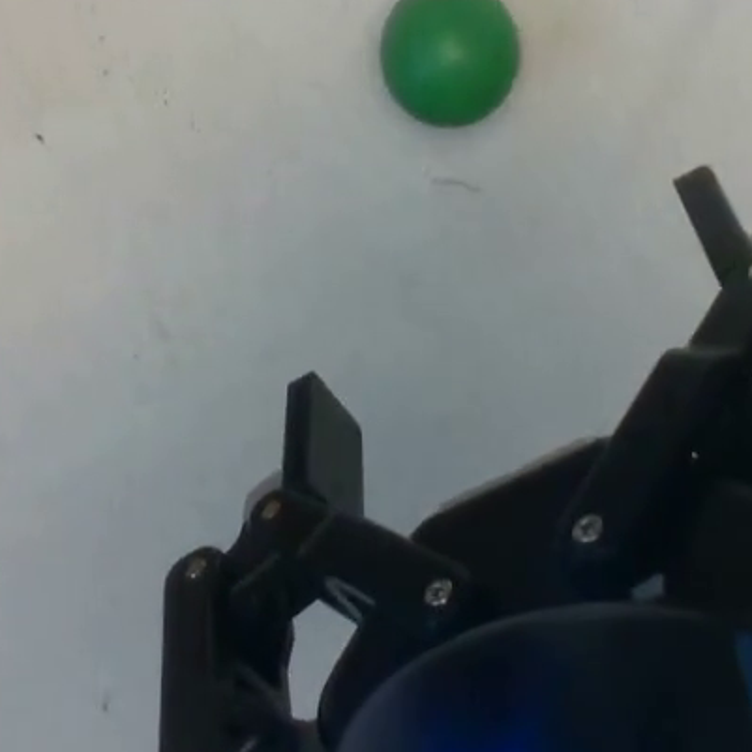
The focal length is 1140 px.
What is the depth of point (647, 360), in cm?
45.7
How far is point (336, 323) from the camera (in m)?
0.45
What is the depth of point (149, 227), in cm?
42.5
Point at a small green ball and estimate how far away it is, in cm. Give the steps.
Location: (451, 51)
Edges: (381, 57), (520, 57)
Size in the image = 520 - 381 = 139 px
Physical size: about 4.2 cm
Distance = focal length * physical size / size in the image = 1140 * 4.2 / 139 = 34.4 cm
